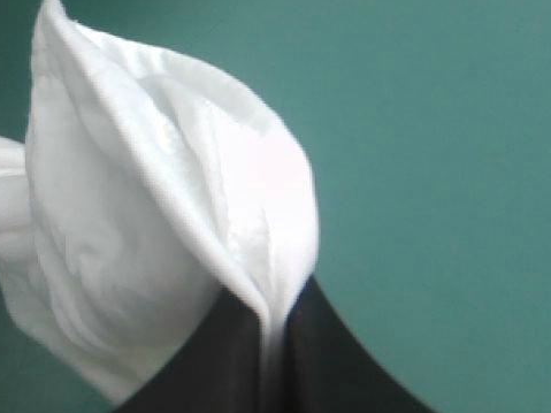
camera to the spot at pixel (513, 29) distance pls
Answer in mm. 372 millimeters
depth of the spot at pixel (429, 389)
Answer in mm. 329 millimeters
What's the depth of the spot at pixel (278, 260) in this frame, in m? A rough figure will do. 0.11 meters
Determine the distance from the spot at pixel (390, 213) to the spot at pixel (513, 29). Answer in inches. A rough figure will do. 6 inches
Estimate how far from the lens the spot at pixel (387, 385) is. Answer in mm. 79 millimeters
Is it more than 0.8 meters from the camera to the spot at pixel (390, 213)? No
